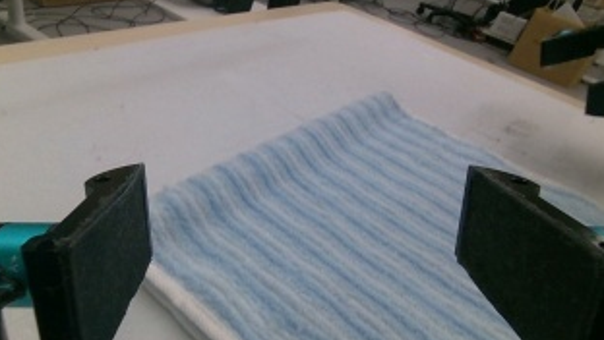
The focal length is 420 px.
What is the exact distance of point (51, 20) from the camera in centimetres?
183.1

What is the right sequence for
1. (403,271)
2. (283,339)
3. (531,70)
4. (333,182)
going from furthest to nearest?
1. (531,70)
2. (333,182)
3. (403,271)
4. (283,339)

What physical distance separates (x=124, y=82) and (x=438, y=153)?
24.6 centimetres

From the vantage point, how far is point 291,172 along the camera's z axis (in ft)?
0.86

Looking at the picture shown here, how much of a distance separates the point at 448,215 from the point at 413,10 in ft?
12.47

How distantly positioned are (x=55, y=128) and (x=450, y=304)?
0.792ft

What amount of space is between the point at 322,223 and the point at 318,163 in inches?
2.21

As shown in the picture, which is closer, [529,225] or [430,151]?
[529,225]

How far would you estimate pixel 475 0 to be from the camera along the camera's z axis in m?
3.97

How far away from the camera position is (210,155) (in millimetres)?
260

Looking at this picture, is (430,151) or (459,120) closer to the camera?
(430,151)

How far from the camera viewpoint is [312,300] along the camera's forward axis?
19.0cm

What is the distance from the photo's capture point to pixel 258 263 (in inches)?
7.85

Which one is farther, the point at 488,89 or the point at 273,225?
the point at 488,89

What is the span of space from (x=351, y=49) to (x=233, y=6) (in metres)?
2.06

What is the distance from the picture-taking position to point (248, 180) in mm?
239

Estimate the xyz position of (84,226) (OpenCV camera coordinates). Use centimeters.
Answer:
(-3.7, 1.0, 6.7)

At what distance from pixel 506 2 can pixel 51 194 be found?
3976mm

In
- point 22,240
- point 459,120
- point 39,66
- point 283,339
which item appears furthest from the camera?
point 459,120

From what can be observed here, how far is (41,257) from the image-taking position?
0.199 feet

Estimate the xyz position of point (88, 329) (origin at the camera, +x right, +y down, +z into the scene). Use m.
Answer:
(-0.036, 0.027, 0.067)

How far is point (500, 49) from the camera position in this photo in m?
3.31

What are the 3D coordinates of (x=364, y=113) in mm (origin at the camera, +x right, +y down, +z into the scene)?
(49, -45, 337)
